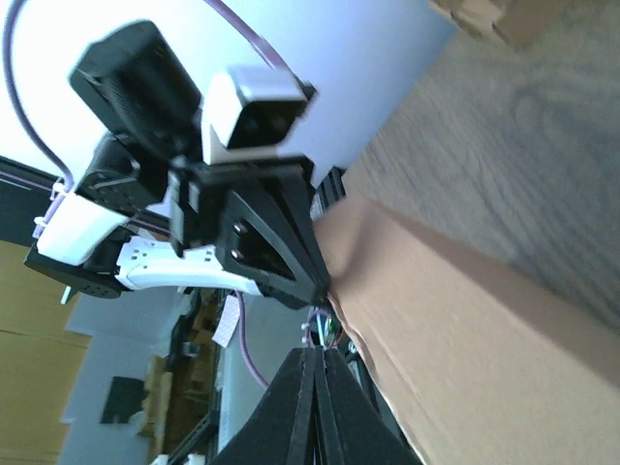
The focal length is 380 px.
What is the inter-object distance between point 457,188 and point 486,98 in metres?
0.119

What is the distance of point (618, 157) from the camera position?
305 millimetres

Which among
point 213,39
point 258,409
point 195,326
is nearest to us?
point 258,409

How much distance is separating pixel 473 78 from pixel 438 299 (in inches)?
16.89

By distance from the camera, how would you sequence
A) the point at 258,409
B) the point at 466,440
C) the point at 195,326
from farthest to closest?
the point at 195,326, the point at 466,440, the point at 258,409

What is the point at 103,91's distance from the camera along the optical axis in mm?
245

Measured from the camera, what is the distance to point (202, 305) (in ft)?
10.611

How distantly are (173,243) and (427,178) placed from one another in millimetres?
361

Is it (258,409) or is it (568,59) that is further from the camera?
(568,59)

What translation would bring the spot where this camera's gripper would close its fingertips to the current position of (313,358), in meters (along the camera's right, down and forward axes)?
(0.000, -0.006, -0.012)

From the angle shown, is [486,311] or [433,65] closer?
[486,311]

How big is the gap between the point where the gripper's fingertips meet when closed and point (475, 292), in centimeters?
9.6

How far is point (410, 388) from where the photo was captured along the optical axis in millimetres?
153

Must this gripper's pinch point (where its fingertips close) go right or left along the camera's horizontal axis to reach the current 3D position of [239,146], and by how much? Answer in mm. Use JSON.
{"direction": "left", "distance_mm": 41}

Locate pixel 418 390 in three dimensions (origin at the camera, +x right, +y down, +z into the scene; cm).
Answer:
(4.4, 6.3, 15.0)

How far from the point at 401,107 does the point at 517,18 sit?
0.747ft

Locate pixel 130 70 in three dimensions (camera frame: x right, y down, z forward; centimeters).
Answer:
(-11.0, -10.1, 23.3)

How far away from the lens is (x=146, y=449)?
10.399 feet

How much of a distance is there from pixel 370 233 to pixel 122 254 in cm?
39.5

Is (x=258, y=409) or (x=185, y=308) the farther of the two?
(x=185, y=308)

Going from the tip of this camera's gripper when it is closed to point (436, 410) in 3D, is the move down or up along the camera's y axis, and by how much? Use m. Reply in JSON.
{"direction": "down", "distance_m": 0.030}

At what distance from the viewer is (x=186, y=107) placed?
266 millimetres

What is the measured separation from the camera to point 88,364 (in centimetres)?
333.1

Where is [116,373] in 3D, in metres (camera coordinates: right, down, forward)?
(-1.726, 1.272, 3.378)

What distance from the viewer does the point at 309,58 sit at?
62.8cm

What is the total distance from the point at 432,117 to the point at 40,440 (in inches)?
150.89

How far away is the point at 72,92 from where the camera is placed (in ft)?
2.021
